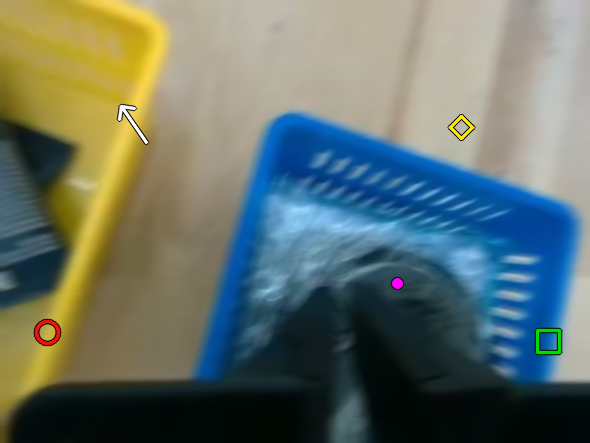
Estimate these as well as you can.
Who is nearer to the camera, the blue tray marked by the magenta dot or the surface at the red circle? surface at the red circle
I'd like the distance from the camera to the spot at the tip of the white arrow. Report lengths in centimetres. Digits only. 16.6
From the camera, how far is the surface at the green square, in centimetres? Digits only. 12.6
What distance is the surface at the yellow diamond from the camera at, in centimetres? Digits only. 19.5
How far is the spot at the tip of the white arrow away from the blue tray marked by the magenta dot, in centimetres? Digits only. 13.1
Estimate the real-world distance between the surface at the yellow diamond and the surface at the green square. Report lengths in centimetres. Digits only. 11.0
